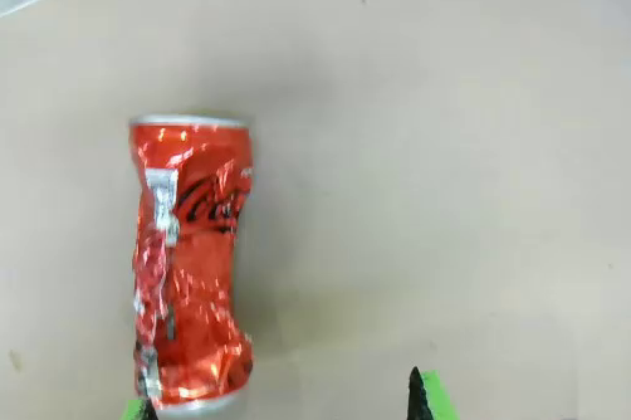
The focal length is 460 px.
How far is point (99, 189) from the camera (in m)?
0.21
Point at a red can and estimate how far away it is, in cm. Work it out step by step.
Location: (192, 356)
Edges: (190, 115), (196, 408)
Span in pixels = sqrt((196 - 190)**2 + (408 - 115)**2) = 293 px
Real span ~ 11.9 cm
Depth = focal length * real span / span in pixels = 460 * 11.9 / 293 = 18.7 cm
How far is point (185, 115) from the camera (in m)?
0.20
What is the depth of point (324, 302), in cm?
22.4
